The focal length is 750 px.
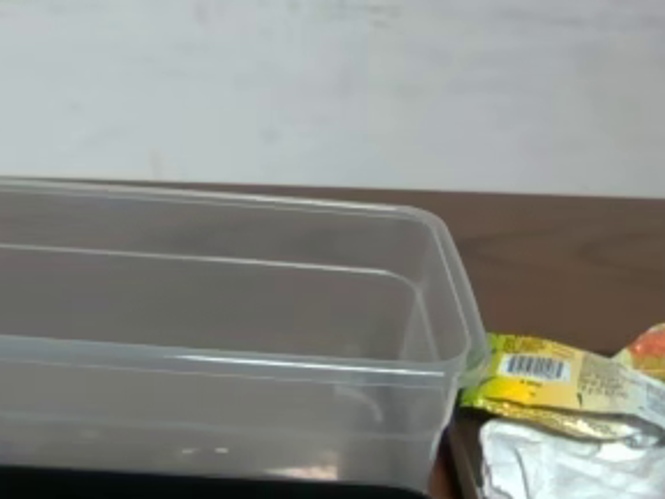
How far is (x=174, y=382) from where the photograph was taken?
0.24 metres

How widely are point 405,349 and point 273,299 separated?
0.223ft

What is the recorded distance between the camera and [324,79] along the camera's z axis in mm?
587

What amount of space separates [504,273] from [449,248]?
211 millimetres

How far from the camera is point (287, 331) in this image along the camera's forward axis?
37.2 centimetres

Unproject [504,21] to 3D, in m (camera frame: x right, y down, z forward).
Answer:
(0.126, -0.168, 0.583)

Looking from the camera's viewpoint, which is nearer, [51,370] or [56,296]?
[51,370]

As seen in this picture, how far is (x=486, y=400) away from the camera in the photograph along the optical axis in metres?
0.36

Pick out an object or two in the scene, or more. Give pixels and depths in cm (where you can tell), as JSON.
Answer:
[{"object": "wrappers", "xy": [603, 370], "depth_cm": 36.6}, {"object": "clear tub", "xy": [28, 338]}]

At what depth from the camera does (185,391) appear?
24.6cm

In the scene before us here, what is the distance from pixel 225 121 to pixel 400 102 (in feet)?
0.45

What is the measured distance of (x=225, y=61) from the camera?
0.57m

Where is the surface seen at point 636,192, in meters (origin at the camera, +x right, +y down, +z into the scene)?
(0.253, -0.046, 0.659)

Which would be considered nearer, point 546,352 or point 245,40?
point 546,352

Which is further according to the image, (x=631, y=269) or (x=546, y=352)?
(x=631, y=269)

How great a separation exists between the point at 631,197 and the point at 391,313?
37.9 centimetres

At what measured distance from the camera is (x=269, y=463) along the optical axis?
0.27 m

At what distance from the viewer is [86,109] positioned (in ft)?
1.89
